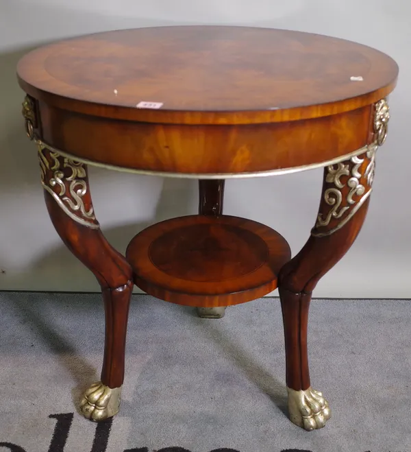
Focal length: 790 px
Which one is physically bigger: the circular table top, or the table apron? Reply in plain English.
Size-wise, of the circular table top and the table apron, the bigger one is the circular table top.
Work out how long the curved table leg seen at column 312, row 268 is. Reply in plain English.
In the real world, the longest dimension of the curved table leg seen at column 312, row 268 is about 0.6 metres.
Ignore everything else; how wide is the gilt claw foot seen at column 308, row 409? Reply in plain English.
The width of the gilt claw foot seen at column 308, row 409 is 0.1 metres.
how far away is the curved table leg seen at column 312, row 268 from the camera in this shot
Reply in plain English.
Seen from the camera, the curved table leg seen at column 312, row 268 lies at a depth of 1.6 metres.
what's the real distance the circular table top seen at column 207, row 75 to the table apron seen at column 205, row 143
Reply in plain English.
The vector from the circular table top seen at column 207, row 75 to the table apron seen at column 205, row 143 has a length of 0.2 metres.
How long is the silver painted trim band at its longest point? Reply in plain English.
The longest measurement of the silver painted trim band is around 0.6 metres.
